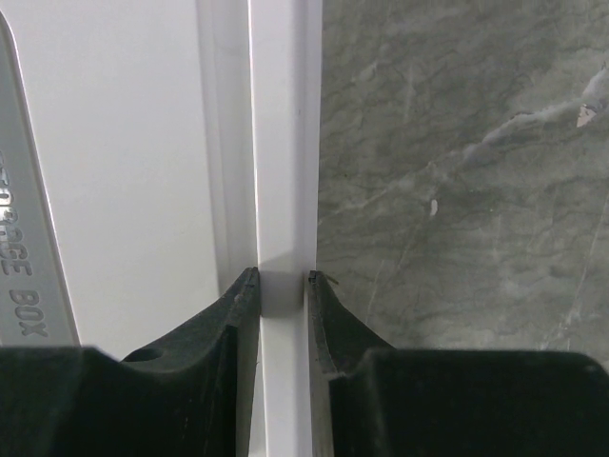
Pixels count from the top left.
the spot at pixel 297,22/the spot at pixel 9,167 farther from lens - the spot at pixel 9,167
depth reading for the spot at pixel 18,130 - 0.135 m
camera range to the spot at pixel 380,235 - 0.229 m
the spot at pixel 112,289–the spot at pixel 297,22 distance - 0.113 m
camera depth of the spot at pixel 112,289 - 0.153 m
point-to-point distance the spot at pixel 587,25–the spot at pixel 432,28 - 0.067 m
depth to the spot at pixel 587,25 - 0.168 m
